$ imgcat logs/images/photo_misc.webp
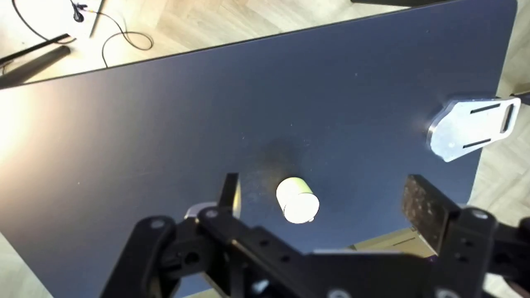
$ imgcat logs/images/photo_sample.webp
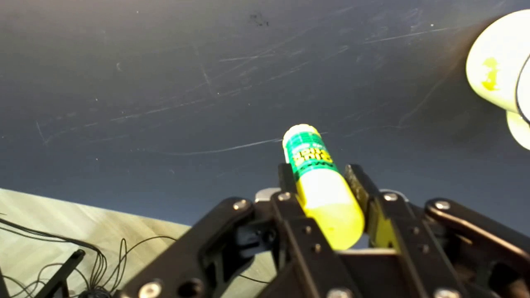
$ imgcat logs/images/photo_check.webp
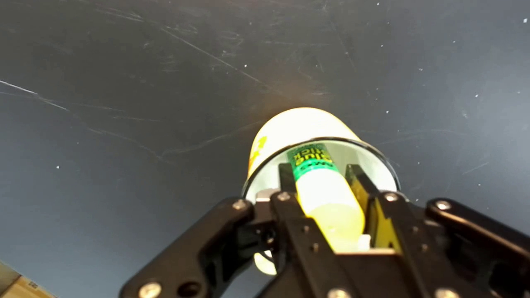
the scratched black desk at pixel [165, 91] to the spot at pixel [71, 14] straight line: 0.080 meters.
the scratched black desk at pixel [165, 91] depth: 0.236 meters.
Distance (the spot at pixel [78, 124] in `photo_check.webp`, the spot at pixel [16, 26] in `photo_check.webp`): 0.077 meters.
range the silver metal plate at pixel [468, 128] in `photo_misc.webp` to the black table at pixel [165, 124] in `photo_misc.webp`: 0.825 meters.
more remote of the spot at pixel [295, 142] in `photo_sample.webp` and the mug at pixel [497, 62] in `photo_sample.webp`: The mug at pixel [497, 62] in `photo_sample.webp`.
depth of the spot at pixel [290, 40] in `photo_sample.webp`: 0.305 meters.
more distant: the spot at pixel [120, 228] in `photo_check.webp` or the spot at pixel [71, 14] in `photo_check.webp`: The spot at pixel [120, 228] in `photo_check.webp`.
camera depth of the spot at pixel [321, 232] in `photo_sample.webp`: 0.097 meters.
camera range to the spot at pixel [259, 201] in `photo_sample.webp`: 0.134 meters.
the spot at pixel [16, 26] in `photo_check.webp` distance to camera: 0.215 meters.
